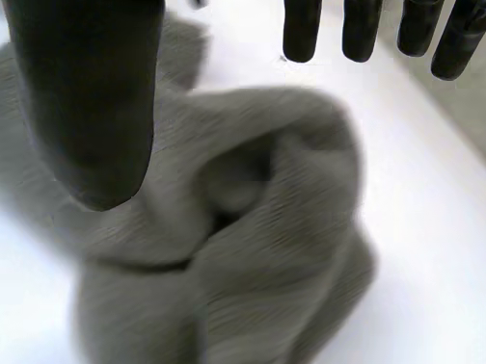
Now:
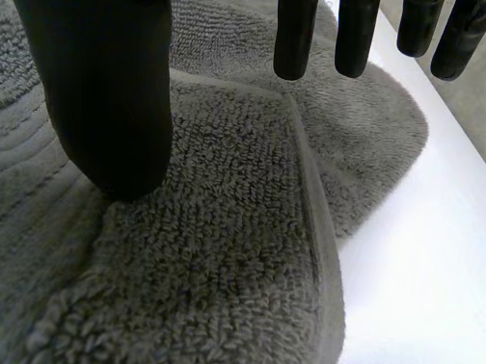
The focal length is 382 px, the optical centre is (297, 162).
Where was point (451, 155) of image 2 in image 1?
out of view
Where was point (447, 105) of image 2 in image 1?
out of view
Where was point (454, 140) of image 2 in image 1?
out of view
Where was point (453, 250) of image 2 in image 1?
out of view
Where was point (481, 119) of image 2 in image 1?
out of view
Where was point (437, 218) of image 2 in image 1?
out of view
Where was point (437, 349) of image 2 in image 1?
out of view
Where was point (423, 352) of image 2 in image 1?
out of view
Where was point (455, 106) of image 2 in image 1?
out of view
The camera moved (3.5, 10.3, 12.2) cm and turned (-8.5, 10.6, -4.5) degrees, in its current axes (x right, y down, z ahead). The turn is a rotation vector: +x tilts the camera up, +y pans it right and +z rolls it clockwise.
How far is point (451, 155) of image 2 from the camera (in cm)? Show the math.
Match in image 1: out of view, so can't triangulate
Depth ~ 45.8 cm
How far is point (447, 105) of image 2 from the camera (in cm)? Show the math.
Match in image 1: out of view, so can't triangulate
Depth ~ 56.9 cm
